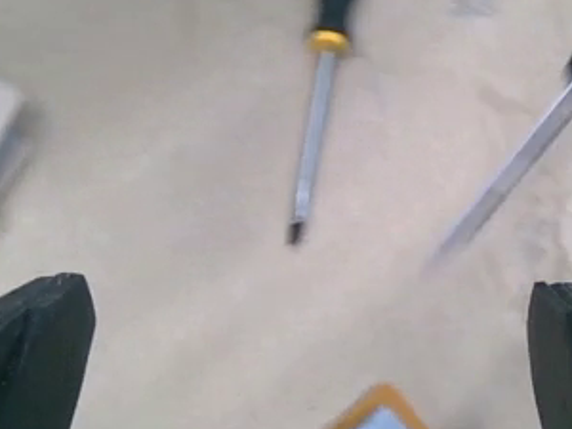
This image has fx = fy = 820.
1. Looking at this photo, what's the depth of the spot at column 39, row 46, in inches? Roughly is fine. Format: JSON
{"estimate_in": 15}
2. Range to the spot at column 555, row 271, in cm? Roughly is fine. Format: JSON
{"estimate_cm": 39}
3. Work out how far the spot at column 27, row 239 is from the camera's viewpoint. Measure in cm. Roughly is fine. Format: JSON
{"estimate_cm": 34}
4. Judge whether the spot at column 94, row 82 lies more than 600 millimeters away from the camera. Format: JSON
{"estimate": false}
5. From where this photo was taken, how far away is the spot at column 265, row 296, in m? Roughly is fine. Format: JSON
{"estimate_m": 0.35}
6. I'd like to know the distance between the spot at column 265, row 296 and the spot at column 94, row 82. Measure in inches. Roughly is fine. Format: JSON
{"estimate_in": 5}
